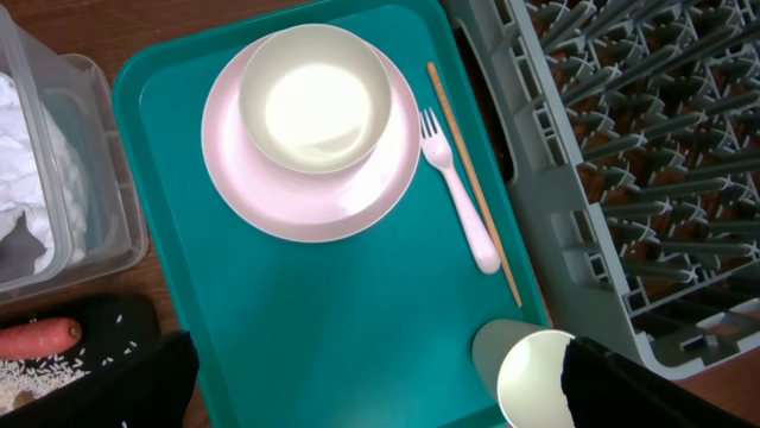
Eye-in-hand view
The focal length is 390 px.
Prompt: Which edge of the image, right or left, is the gripper closer to than the cup is?
Options: right | left
Response: left

Prompt: To get the cup out of the picture by the shortest sideways route, do I slide it left or right?
Options: right | left
Response: right

